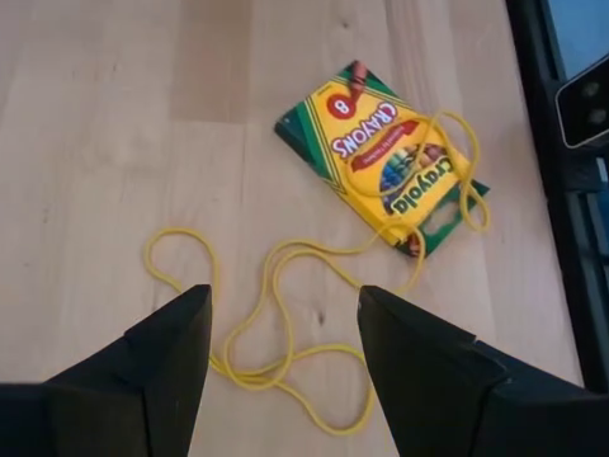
Q: Estimate the gripper-frame move that brings the fingertips to the crayon box @ <382, 151>.
A. left by 6.9 centimetres, then up by 1.8 centimetres, then forward by 14.4 centimetres
B. right by 6.9 centimetres, then up by 1.8 centimetres, then forward by 14.4 centimetres
A: B
